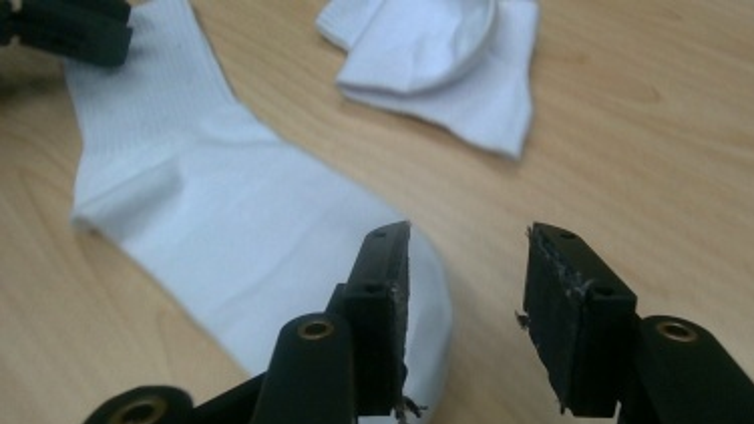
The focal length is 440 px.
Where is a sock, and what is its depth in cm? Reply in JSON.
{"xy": [437, 65], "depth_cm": 20.6}
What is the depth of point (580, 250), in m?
0.089
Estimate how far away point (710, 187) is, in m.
0.190
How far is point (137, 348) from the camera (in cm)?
16.2
